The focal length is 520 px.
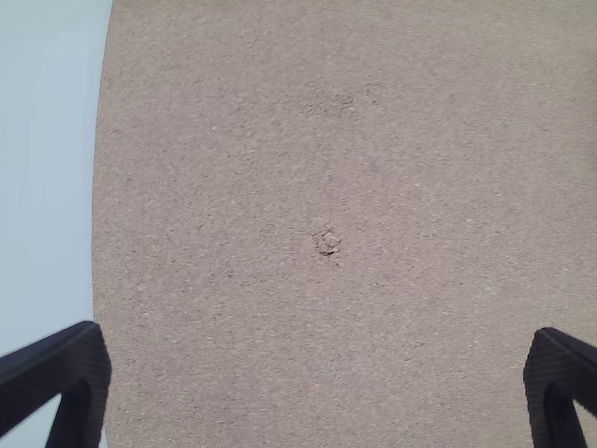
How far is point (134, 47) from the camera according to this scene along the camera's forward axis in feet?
0.847

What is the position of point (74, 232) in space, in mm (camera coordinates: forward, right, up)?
(247, -118, -4)

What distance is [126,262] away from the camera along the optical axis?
0.807 ft

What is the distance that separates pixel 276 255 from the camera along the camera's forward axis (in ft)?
0.820

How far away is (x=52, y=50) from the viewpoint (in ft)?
0.843

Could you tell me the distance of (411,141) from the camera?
260 mm

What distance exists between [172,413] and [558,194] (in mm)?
241

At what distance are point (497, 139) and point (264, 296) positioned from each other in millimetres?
150

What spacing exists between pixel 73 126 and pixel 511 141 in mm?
242

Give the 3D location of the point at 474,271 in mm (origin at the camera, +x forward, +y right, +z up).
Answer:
(255, 91, -24)

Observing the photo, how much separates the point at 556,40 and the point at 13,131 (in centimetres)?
33.8

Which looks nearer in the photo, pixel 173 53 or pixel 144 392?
pixel 144 392

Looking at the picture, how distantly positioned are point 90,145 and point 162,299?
0.091 meters

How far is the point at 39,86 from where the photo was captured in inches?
10.01

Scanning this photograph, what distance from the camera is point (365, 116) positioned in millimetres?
260

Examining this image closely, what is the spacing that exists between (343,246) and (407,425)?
9.9 cm

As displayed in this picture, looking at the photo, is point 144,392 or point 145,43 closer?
point 144,392

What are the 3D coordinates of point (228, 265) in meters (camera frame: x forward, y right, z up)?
(0.248, -0.034, -0.020)

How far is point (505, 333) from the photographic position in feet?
0.827

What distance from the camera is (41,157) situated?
25.0 cm
